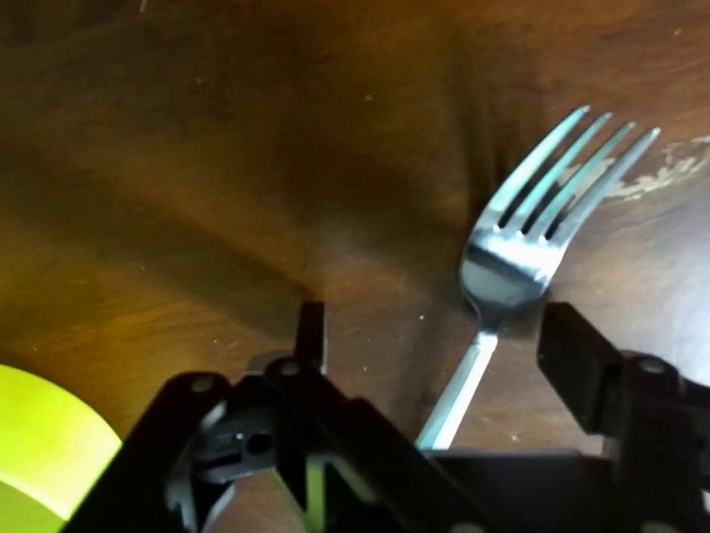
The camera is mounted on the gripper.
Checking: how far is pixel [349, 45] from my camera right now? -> Estimated at 5.1 in.
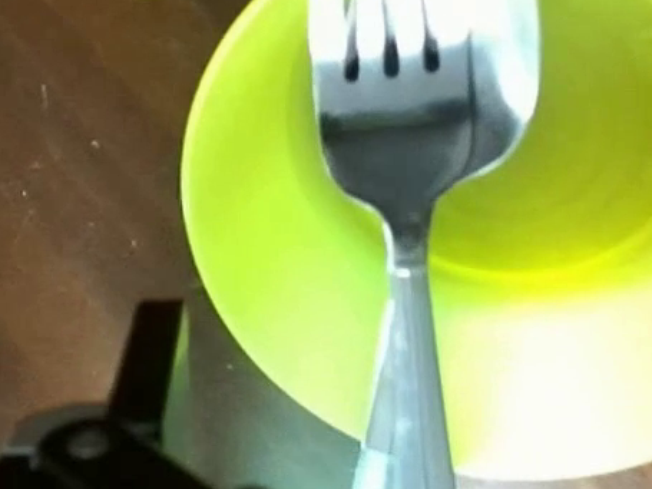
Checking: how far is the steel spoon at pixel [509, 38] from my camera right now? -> Estimated at 6.5 in.
